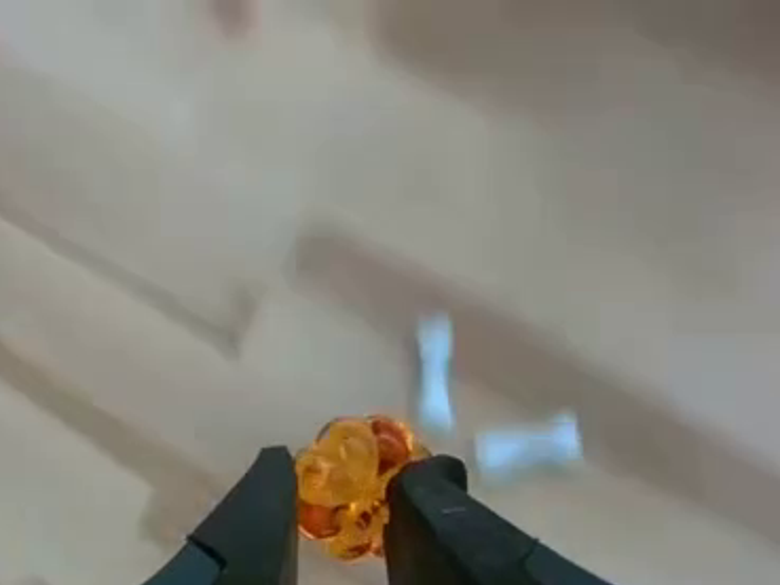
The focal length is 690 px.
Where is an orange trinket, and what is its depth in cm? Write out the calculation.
Location: (345, 486)
Endpoints: (324, 541), (380, 416)
Size in the image = √((380 - 324)² + (541 - 416)²) = 137 px
Real size ≈ 2.1 cm
Depth = focal length · real size / size in the image = 690 · 2.1 / 137 = 10.6 cm
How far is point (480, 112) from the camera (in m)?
0.175
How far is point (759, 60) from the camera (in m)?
0.160
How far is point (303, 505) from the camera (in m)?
0.101
